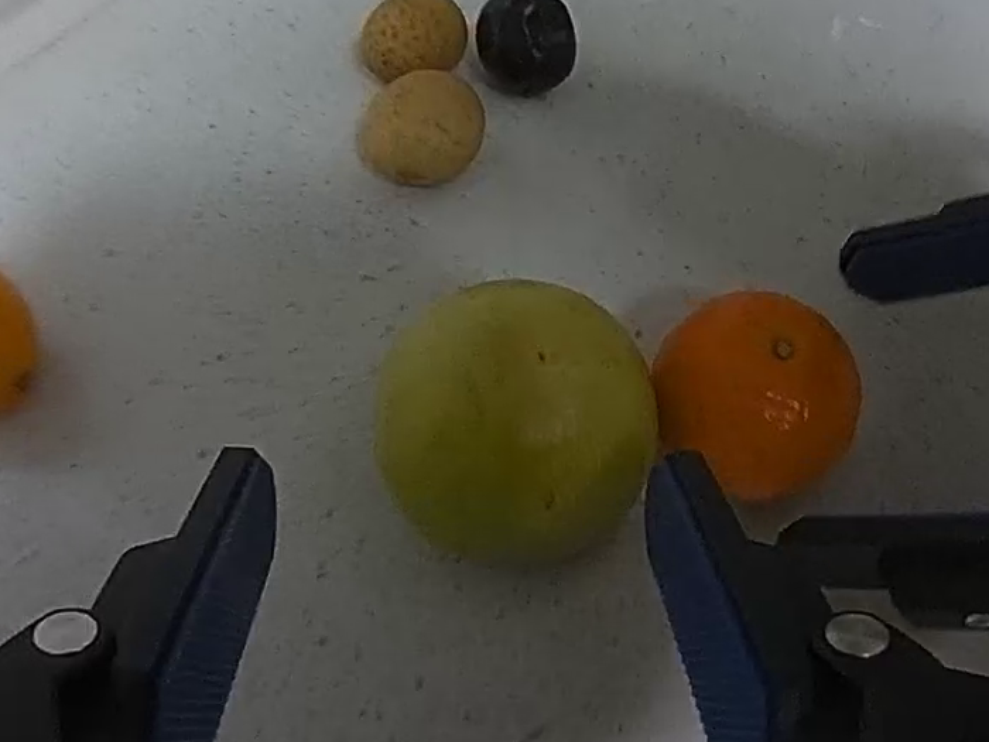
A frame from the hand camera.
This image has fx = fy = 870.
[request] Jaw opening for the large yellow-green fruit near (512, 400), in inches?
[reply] About 1.8 in.
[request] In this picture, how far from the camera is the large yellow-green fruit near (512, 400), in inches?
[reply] That's 5.0 in.
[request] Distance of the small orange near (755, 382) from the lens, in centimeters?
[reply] About 13.9 cm.
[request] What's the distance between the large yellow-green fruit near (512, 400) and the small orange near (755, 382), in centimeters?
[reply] About 4.4 cm, straight-line.
